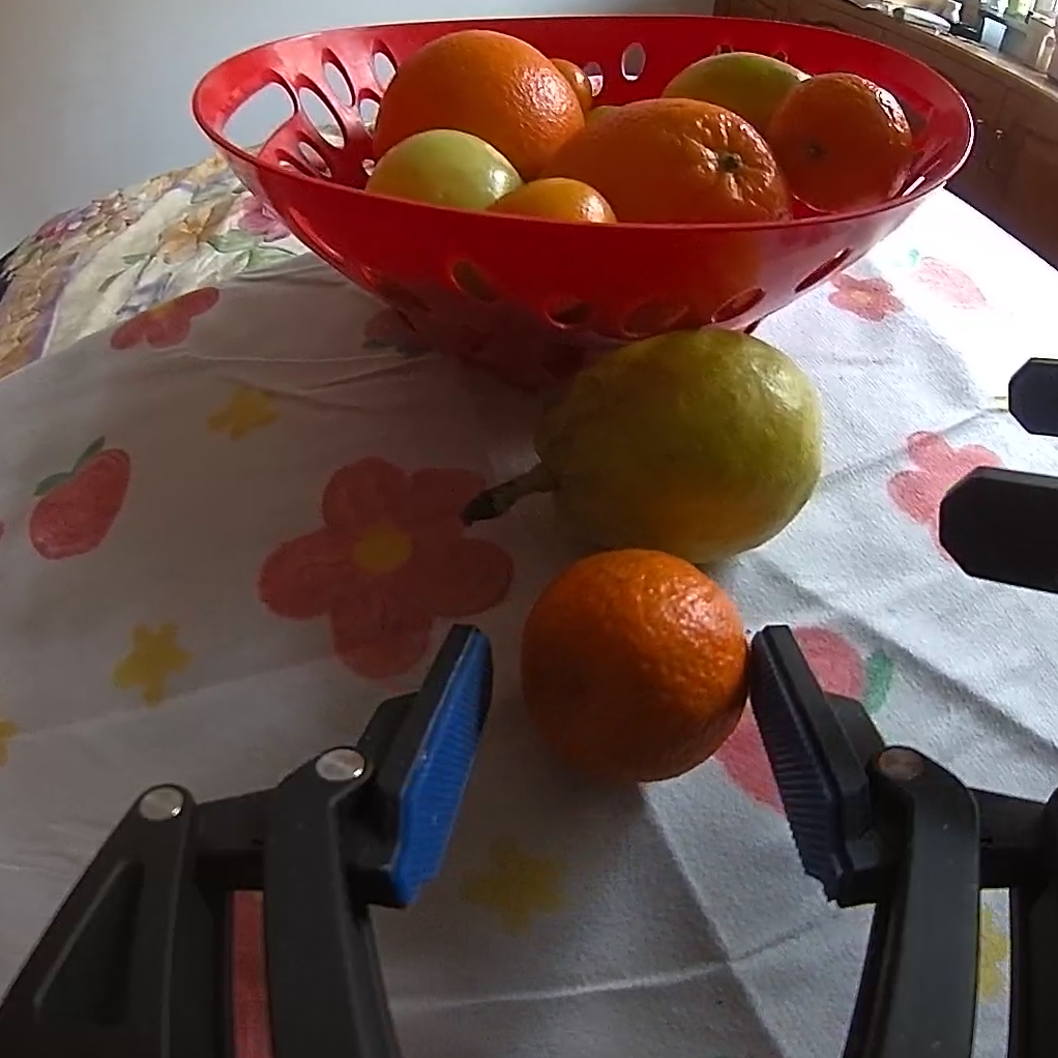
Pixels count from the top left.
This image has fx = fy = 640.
Jaw opening for the small orange located at 632,665?

4.1 cm.

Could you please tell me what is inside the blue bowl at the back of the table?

The bowl is actually red, and it holds orange and greenish-yellow fruit.

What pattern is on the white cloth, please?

Red and yellow flowers and red fruit shapes

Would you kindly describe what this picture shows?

A black gripper with its jaws on either side of an orange fruit on a patterned cloth, with a greenish-yellow fruit and a bowl of more fruit behind it.

